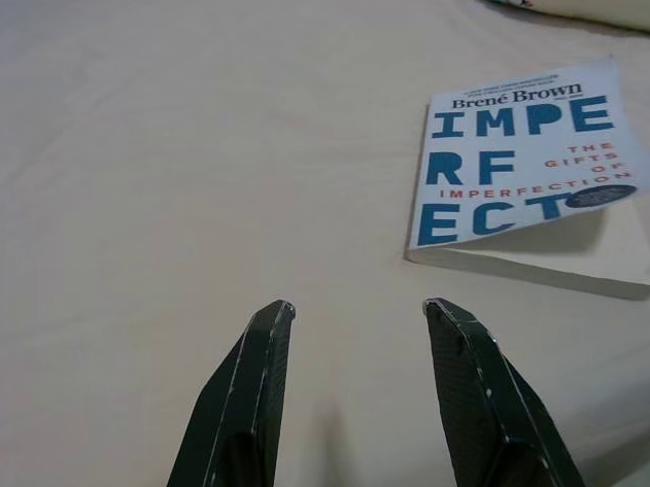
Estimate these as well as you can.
Q1. Where along the depth axis is the surface at (465, 161), counting from the camera? (Unit: cm) Number only.
A1. 30.6

Q2. Okay, how far behind the surface at (626, 310) does the surface at (66, 174) sit? (Unit: cm) Number only.
A2. 8.7

Q3. When you look at this photo, can you tell me which of the two, the surface at (381, 79) or the surface at (278, 159), is positioned farther away from the camera that took it?
A3. surface at (381, 79)

Q4. So which is further, the surface at (429, 66) or the surface at (408, 124)?
A4. surface at (429, 66)

Q5. How much is the distance from the surface at (429, 66) to the surface at (465, 161)? (Unit: cm) Number only.
A5. 15.9

